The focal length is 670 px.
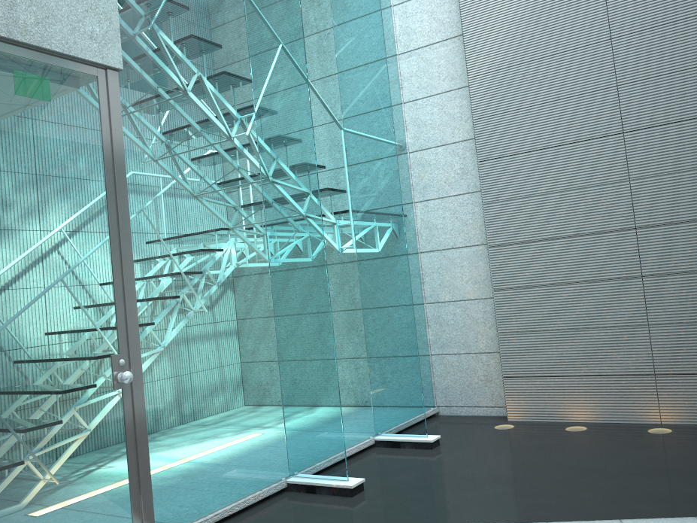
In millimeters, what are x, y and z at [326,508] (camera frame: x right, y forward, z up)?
(-106, 3236, -1189)

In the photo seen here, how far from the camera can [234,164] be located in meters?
3.54

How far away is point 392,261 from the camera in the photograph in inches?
171

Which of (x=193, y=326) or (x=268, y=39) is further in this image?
(x=268, y=39)

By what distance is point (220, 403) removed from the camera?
3.26 metres

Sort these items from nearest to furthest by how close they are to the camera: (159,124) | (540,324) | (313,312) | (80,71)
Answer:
(80,71) < (159,124) < (313,312) < (540,324)

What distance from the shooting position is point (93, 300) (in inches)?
107

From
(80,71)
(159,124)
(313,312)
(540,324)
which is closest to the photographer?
(80,71)

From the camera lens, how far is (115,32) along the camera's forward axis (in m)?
2.92

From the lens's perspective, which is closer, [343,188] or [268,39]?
[268,39]

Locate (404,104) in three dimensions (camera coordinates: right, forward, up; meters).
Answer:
(0.45, 5.34, 1.26)

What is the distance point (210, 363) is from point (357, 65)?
231 cm

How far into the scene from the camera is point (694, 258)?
4115 millimetres

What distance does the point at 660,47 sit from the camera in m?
4.18

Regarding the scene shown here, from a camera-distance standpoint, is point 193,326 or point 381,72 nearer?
point 193,326

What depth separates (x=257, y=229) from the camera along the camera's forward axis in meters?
3.64

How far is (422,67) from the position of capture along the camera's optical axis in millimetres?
5253

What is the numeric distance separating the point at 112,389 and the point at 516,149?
319cm

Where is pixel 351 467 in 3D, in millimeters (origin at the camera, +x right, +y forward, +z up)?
(17, 3932, -1208)

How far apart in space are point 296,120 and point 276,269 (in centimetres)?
82

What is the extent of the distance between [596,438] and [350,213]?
2073mm

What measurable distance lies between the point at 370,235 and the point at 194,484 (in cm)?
201

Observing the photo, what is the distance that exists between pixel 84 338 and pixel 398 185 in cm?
230
